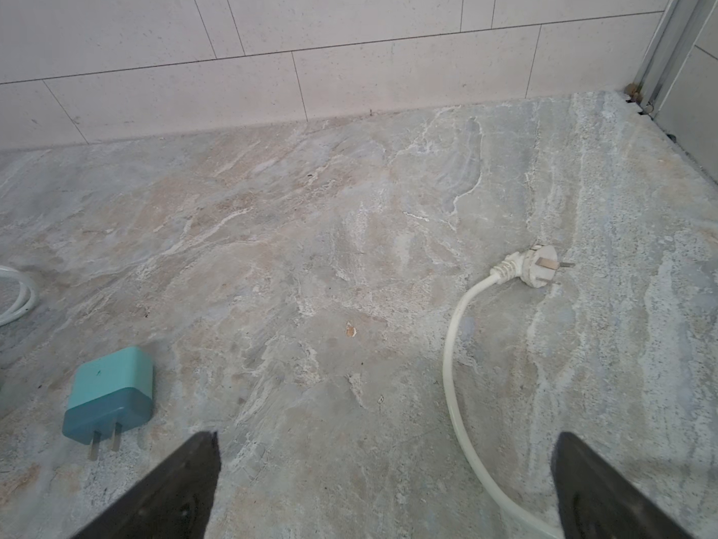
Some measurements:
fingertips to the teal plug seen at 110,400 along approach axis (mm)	96
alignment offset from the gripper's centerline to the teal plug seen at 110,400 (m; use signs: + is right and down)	(-0.165, 0.085)
